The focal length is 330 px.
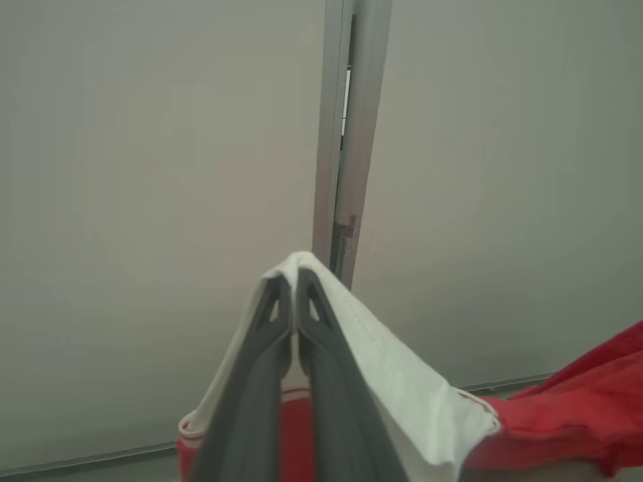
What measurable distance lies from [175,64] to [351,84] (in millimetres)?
196

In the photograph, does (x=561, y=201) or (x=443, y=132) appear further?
(x=561, y=201)

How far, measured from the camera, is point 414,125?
449mm

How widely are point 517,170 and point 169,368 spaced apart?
2.067 ft

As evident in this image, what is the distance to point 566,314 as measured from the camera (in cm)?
75.2

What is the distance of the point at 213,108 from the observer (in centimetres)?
35.5

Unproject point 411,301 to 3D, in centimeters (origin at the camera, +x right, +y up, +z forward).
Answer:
(16.2, -11.1, 60.5)

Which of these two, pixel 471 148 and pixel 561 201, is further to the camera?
pixel 561 201

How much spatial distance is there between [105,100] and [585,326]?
1007 mm

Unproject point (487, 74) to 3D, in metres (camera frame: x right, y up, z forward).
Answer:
(0.216, 0.217, 0.446)

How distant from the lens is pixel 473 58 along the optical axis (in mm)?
430

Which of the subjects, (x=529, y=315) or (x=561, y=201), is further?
(x=529, y=315)

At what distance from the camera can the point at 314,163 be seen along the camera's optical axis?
42.6cm

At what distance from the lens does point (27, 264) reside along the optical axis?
358 millimetres

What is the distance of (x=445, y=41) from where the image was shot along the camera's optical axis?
0.410 metres

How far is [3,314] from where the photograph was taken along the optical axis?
374 millimetres

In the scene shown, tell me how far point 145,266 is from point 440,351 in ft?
1.955
